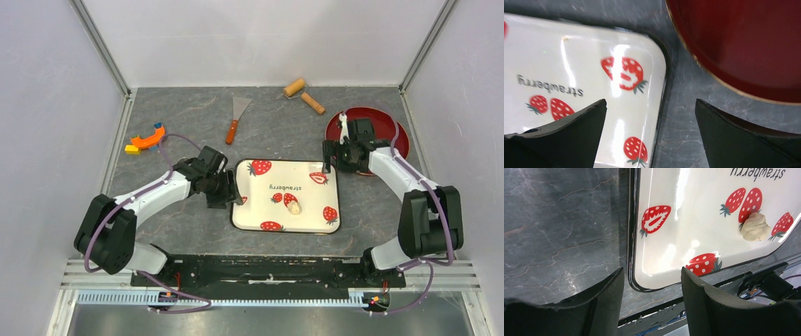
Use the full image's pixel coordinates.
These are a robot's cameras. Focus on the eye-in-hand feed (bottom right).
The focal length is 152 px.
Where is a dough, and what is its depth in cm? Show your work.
Pixel: (755, 227)
Opposite edges: (744, 222), (768, 235)
Apparent size = √((768 - 744)² + (235 - 222)²) = 27 px
Physical size ≈ 3.9 cm
Distance from the camera = focal length · physical size / apparent size = 152 · 3.9 / 27 = 22.0 cm
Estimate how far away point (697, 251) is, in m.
0.234
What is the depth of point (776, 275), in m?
0.428
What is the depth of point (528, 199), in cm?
11.1
